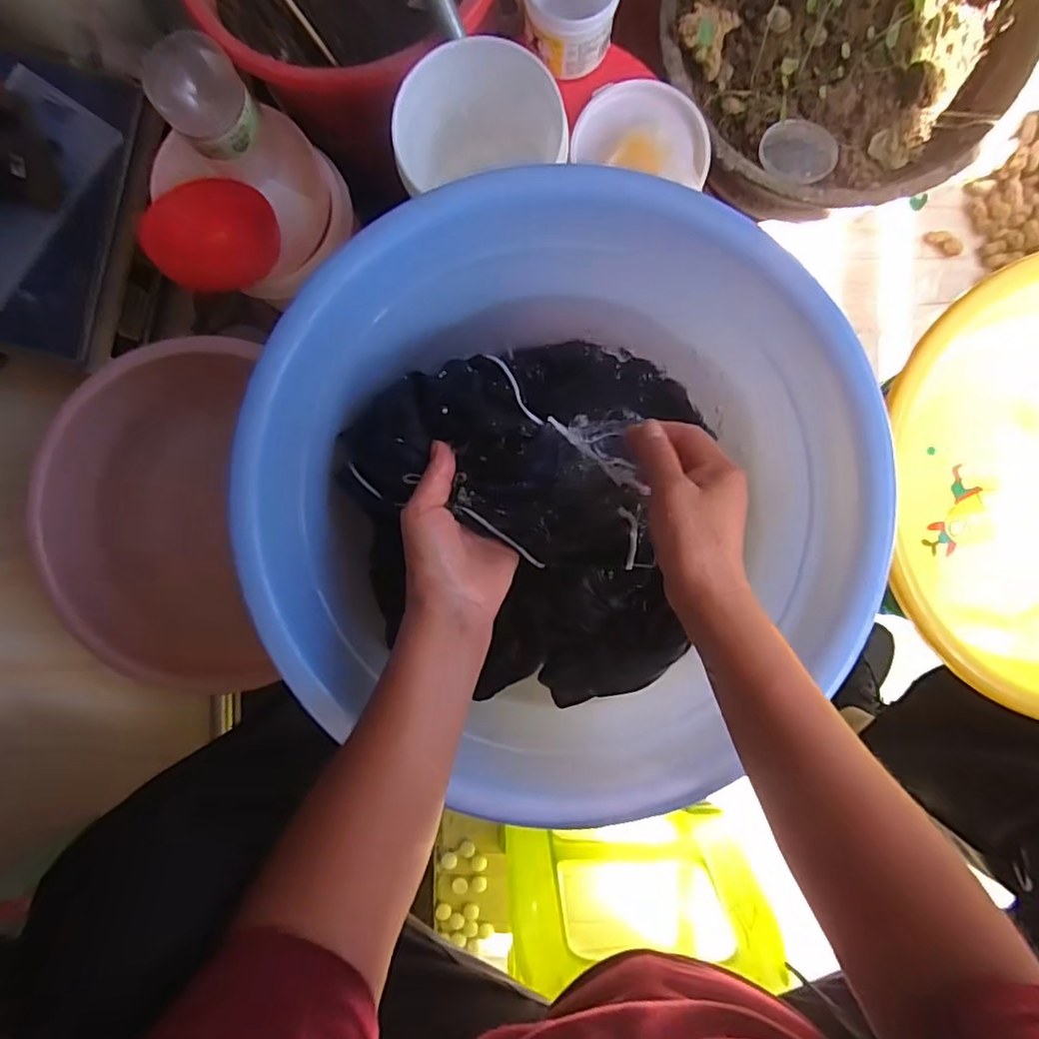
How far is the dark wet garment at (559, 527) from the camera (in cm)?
42.0
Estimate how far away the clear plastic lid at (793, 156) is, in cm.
55.3
